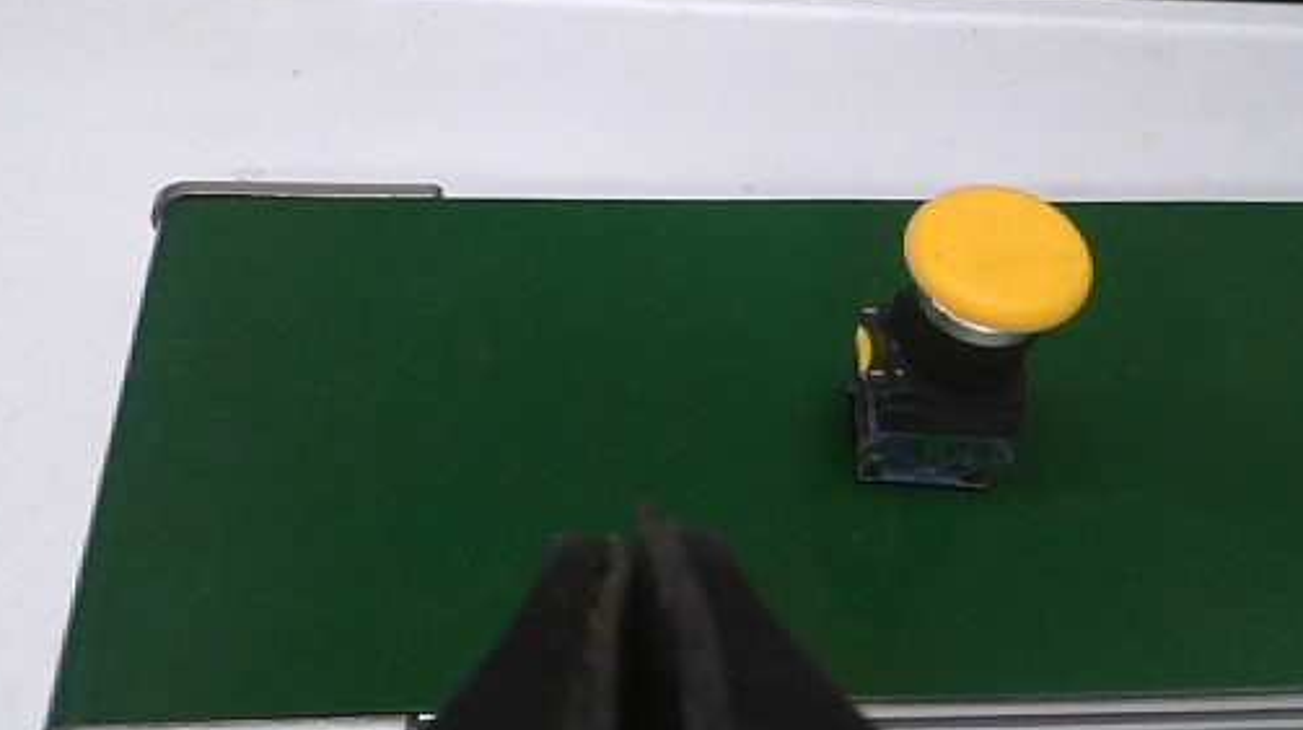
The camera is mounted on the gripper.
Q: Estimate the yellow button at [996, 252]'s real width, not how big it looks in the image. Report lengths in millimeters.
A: ~37 millimeters
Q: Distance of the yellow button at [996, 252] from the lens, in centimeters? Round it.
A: ~27 centimeters
